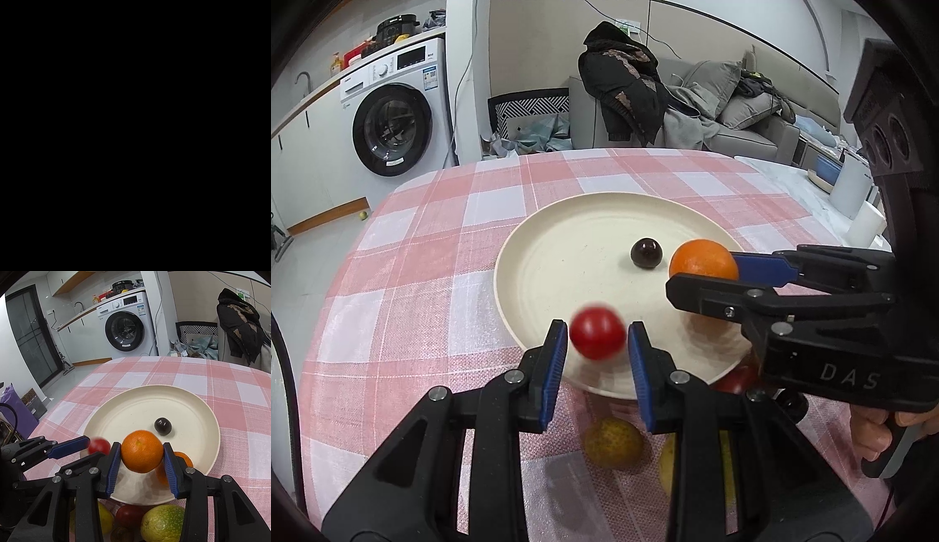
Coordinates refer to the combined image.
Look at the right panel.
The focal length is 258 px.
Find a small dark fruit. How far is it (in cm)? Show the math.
Position in the image: (646, 252)
Edges: (631, 248), (662, 258)
Apparent size = √((662 - 631)² + (258 - 248)²) = 33 px
Real size ≈ 2.6 cm
Depth = focal length · real size / apparent size = 258 · 2.6 / 33 = 20.3 cm
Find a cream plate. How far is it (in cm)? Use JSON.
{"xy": [563, 250], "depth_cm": 21.3}
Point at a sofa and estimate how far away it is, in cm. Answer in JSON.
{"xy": [741, 144], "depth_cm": 110.9}
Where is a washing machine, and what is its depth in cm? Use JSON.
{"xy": [396, 125], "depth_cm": 96.7}
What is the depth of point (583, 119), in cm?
112.2
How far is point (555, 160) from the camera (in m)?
0.374
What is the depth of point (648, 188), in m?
0.321
